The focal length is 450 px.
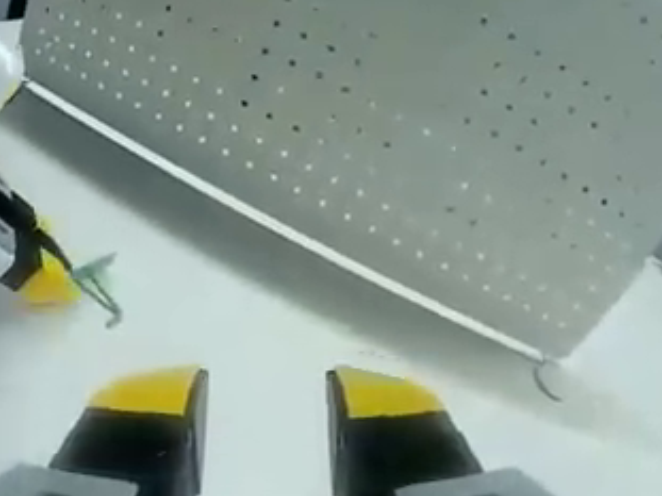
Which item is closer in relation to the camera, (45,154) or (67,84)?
(45,154)

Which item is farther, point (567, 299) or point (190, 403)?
point (567, 299)

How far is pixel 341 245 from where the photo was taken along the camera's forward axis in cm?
42.9

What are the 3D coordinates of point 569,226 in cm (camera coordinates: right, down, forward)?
(22.2, -1.0, 37.8)

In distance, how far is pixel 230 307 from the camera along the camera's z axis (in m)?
0.329

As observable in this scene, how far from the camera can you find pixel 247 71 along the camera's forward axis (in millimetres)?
363

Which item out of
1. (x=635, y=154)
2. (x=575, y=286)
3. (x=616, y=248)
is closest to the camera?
(x=635, y=154)

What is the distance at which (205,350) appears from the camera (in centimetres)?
28.6

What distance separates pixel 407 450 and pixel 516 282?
374 mm

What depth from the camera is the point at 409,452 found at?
3.13 inches

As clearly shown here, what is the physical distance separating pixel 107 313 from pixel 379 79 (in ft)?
0.893

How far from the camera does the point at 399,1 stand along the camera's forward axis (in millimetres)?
313

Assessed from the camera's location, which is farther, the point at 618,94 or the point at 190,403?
the point at 618,94

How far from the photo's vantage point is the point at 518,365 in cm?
43.4

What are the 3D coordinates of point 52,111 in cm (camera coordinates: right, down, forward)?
(-30.2, -13.9, 40.5)

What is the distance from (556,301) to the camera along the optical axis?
418 mm

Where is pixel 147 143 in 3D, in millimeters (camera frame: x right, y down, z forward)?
(-184, -102, 418)

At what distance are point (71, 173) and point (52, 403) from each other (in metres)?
0.230

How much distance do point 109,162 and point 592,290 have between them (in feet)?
1.635

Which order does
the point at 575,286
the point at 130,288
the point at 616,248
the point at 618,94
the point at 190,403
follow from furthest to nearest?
the point at 575,286
the point at 616,248
the point at 618,94
the point at 130,288
the point at 190,403

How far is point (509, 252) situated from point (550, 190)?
0.069 meters

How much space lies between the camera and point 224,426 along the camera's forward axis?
0.249m

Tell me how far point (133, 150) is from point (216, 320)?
22.5 centimetres
